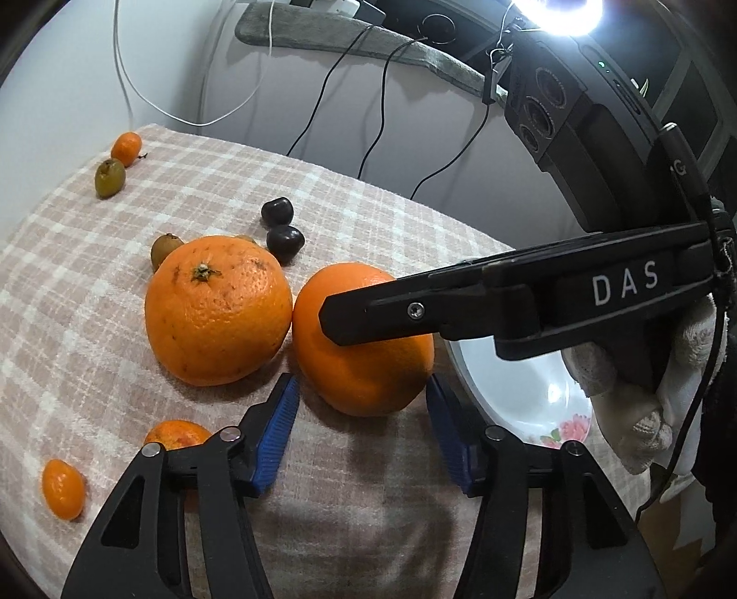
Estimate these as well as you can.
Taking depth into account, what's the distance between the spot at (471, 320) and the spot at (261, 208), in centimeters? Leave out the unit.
20.5
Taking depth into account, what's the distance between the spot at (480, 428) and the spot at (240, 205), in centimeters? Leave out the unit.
22.7
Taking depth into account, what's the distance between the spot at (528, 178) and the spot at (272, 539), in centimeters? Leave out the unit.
61.3
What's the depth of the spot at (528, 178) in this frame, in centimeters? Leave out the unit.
44.0
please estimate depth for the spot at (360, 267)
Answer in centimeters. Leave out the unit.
13.3
